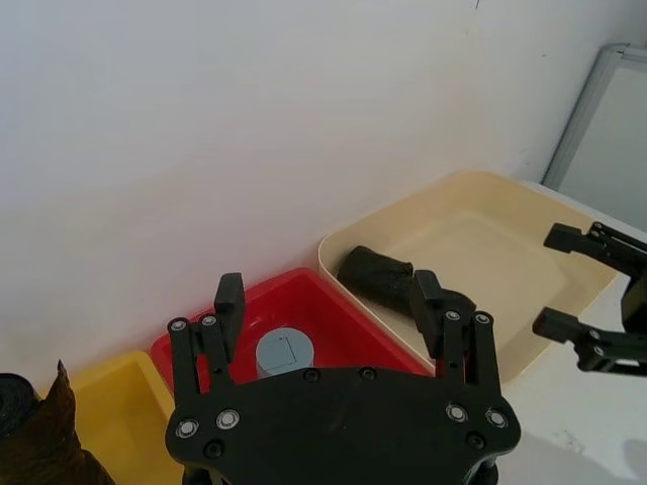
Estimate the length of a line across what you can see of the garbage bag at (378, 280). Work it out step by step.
Physical span ≈ 5.8 cm
Opposite edges: (371, 301), (387, 256)
Span in the image = √((387 − 371)² + (301 − 256)²) = 48 px
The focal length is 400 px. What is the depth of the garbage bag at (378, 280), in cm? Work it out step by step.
Depth = focal length × physical span / span in the image = 400 × 5.8 / 48 = 48.3 cm
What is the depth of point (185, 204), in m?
0.33
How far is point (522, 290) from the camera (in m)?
0.53
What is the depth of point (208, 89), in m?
0.29
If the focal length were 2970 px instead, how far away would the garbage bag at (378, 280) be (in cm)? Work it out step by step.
Depth = focal length × physical span / span in the image = 2970 × 5.8 / 48 = 358.9 cm
